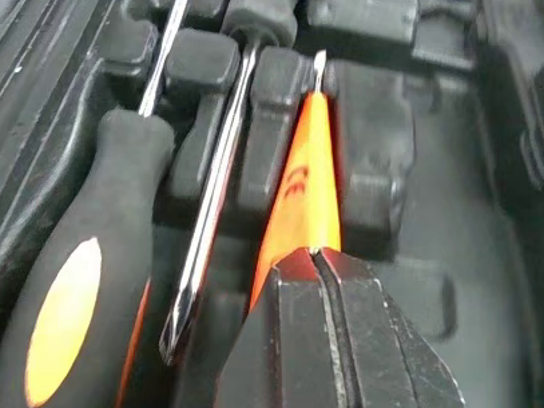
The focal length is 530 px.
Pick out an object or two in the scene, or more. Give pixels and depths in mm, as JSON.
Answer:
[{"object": "orange screwdriver", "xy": [297, 193], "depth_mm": 121}]

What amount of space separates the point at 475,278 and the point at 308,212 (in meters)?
0.052

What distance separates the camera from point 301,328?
0.215ft

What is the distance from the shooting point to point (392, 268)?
5.24 inches

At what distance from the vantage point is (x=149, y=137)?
0.123 m

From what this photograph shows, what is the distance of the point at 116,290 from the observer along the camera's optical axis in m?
0.098

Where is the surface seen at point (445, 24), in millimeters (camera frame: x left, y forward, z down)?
(-58, 180, -60)

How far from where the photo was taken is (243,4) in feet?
0.506

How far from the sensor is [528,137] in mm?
145

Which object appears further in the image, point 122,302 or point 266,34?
point 266,34

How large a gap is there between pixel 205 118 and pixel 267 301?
6.8cm

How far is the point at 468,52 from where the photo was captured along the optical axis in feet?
0.574

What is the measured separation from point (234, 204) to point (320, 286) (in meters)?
0.054

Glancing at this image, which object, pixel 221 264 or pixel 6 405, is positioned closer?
pixel 6 405

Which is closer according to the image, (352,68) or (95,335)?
(95,335)

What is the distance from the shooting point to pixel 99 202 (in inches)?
4.29

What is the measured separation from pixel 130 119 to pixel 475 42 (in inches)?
4.54

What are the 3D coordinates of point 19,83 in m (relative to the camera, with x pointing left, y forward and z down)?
(0.058, 0.121, -0.027)
